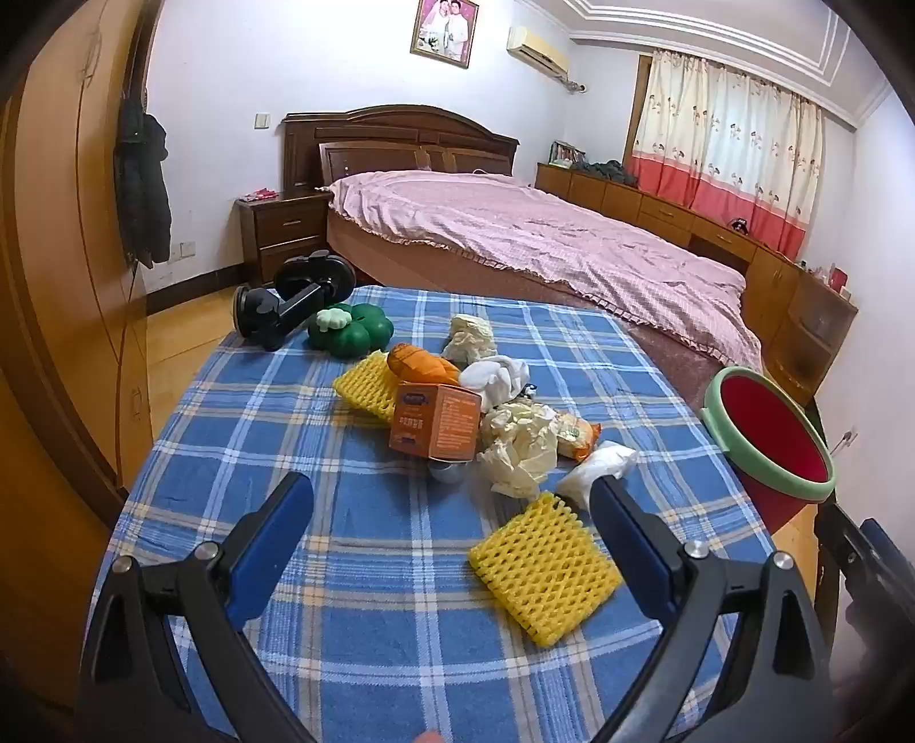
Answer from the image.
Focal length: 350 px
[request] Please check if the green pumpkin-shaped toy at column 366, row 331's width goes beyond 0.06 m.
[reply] yes
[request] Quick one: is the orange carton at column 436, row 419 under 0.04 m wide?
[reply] no
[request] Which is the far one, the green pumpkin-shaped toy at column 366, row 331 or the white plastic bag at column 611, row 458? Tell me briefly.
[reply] Probably the green pumpkin-shaped toy.
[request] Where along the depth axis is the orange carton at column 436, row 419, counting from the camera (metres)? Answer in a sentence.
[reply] I'd estimate 0.223 m.
